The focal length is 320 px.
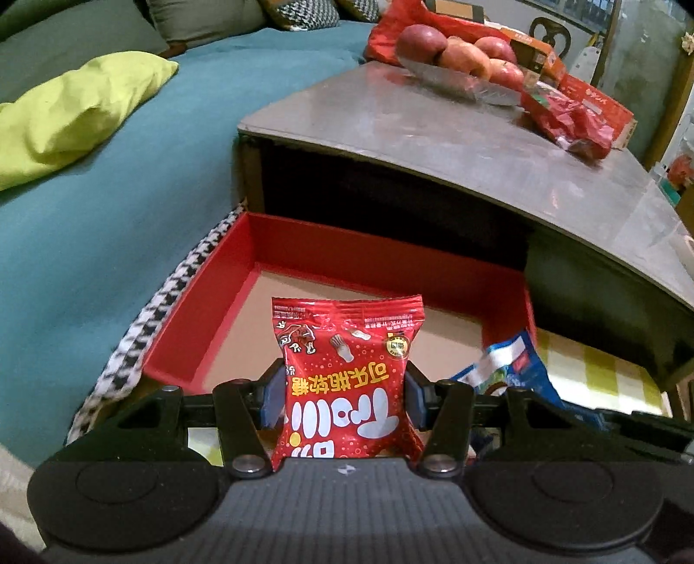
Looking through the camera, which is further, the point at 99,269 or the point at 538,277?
the point at 538,277

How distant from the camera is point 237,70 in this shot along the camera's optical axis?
0.39 meters

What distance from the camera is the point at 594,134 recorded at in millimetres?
307

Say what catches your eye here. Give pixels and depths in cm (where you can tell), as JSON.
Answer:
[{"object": "teal sofa", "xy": [109, 208], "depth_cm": 18.6}, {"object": "red open box", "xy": [208, 300], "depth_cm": 27.3}, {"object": "red candy packet", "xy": [347, 369], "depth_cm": 14.3}, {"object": "grey table", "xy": [456, 143], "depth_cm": 28.4}, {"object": "blue snack packet", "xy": [516, 365]}, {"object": "lime pillow", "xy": [74, 113]}]

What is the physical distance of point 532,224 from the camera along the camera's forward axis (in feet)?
0.77

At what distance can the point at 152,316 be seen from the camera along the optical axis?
22.0 cm

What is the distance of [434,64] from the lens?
1.289ft

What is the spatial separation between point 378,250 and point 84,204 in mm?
262

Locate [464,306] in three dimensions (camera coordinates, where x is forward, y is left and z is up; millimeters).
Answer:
(328, -127, -16)

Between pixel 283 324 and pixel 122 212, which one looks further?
pixel 122 212

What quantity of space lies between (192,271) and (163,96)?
0.26 meters

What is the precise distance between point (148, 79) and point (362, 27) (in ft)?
3.75

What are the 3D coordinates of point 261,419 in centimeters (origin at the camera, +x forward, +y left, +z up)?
(10.0, 2.8, -4.3)

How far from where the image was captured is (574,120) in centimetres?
33.7

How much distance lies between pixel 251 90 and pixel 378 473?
0.40 metres

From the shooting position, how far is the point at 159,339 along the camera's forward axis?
0.21 m

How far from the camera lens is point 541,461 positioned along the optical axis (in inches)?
2.05

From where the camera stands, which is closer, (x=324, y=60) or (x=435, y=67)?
(x=435, y=67)
